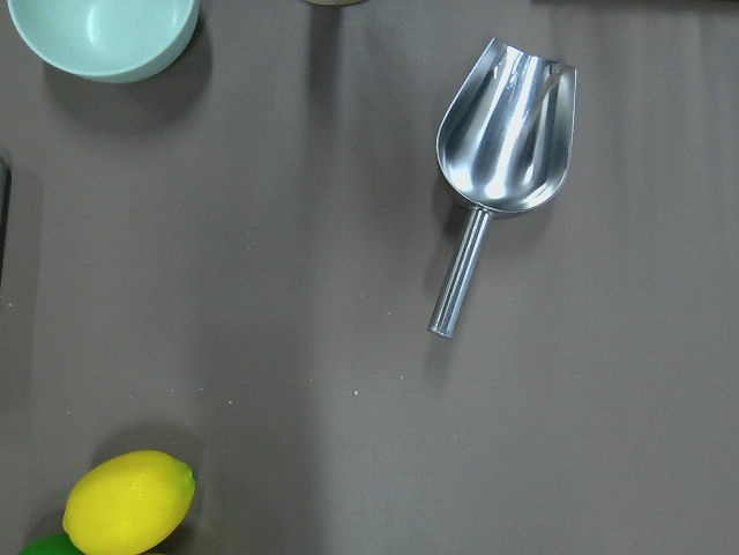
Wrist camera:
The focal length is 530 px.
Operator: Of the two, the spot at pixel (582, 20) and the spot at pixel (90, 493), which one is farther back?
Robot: spot at pixel (582, 20)
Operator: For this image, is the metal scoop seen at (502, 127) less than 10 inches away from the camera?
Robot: Nope.
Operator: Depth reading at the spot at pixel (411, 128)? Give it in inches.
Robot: 16.9
